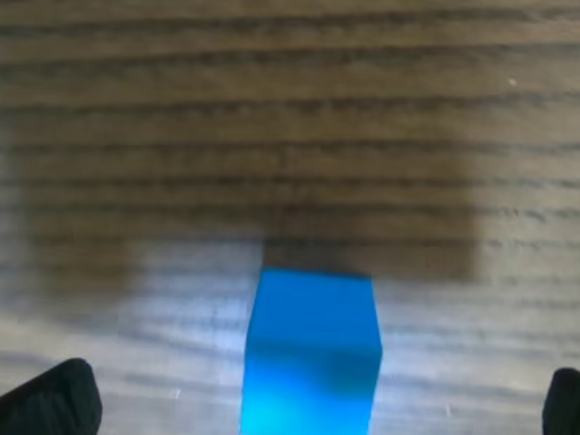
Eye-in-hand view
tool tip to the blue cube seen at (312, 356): 0.3 in
